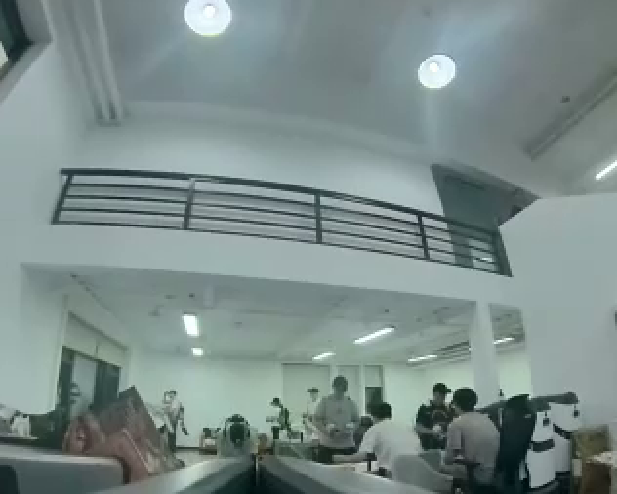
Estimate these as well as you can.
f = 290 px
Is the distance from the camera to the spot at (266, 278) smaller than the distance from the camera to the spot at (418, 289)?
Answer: yes
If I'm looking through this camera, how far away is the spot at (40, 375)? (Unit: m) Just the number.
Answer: 2.45
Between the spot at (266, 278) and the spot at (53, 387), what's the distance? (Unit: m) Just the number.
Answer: 3.28
